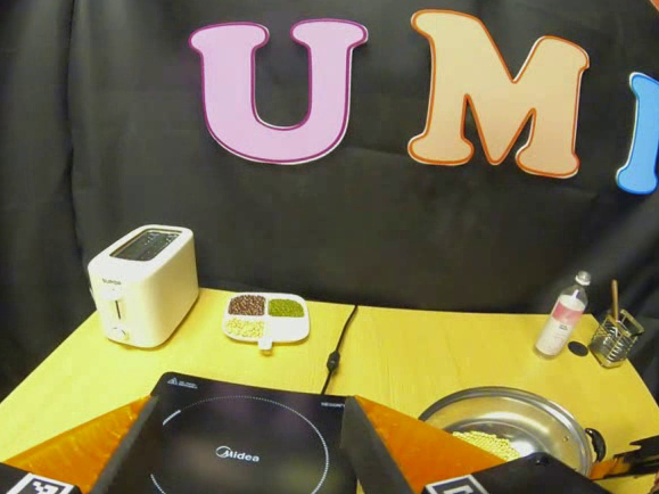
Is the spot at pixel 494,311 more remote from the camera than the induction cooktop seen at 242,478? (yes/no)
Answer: yes
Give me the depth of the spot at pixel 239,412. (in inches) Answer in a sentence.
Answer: The distance between the lens and the spot at pixel 239,412 is 14.9 inches.
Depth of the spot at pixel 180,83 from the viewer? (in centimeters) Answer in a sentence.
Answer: The camera sees the spot at pixel 180,83 at a depth of 56.7 centimeters.
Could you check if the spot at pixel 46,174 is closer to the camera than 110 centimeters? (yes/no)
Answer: yes
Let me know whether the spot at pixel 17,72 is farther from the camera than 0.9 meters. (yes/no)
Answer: no
